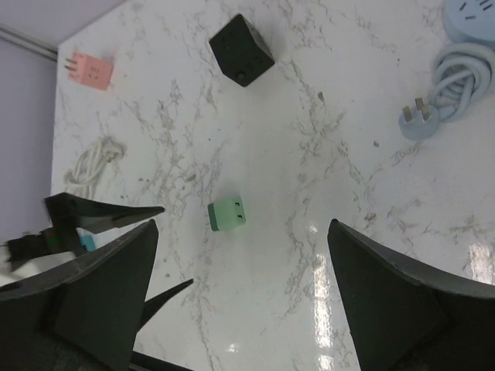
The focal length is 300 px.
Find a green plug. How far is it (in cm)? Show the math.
Position in the image: (226, 212)
Endpoints: (210, 218), (243, 211)
Apparent size = √((243 − 210)² + (218 − 211)²) = 34 px
Physical size ≈ 4.9 cm
Distance = focal length × physical size / apparent size = 300 × 4.9 / 34 = 43.2 cm
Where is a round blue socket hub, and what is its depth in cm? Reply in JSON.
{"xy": [468, 18], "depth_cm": 28.2}
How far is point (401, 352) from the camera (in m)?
0.080
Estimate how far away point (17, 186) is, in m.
0.735
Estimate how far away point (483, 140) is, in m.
0.292
